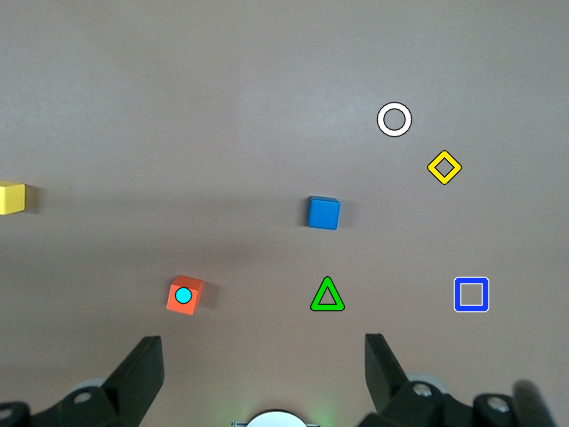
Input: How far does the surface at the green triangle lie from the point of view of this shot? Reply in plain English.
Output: The surface at the green triangle appears at a camera distance of 67.3 centimeters.
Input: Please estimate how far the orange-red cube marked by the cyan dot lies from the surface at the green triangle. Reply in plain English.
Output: Going straight from the orange-red cube marked by the cyan dot to the surface at the green triangle covers 27.2 centimeters.
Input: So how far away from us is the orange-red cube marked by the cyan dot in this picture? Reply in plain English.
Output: Looking through the camera, the orange-red cube marked by the cyan dot is about 62.3 centimeters away.
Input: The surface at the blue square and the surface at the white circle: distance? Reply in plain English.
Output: The distance of the surface at the blue square from the surface at the white circle is about 37.5 centimeters.
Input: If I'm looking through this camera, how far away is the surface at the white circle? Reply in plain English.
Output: The z-distance from the camera to the surface at the white circle is 61.2 centimeters.
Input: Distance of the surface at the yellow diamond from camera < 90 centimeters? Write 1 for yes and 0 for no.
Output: 1
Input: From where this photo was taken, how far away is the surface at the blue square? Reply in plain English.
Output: The surface at the blue square sits 67.6 centimeters from the camera.
